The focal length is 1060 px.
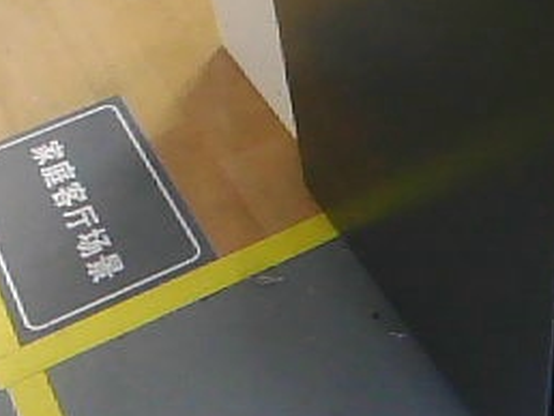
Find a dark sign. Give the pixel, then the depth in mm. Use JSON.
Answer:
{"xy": [78, 217], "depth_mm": 1521}

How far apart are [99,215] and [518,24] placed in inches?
35.84

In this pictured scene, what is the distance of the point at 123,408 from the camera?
4.267 ft

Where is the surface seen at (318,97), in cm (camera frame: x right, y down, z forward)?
(5.0, -12.5, 122.4)

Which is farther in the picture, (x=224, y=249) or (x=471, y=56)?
(x=224, y=249)

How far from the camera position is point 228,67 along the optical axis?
1.669 metres

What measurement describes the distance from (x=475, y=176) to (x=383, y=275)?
1.341ft

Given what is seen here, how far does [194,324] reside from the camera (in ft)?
4.477

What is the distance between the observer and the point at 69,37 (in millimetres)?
1784

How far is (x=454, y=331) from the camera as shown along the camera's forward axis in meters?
1.126

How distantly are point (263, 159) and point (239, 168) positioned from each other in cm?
3.7

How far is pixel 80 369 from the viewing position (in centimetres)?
135.0

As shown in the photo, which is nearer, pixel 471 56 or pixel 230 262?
pixel 471 56

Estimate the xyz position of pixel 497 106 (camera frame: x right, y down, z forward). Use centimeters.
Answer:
(16.9, -7.6, 79.8)

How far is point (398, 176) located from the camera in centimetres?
108.2

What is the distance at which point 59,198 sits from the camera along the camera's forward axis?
1552 mm

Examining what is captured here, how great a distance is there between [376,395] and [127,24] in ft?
2.737

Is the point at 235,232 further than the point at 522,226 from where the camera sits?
Yes
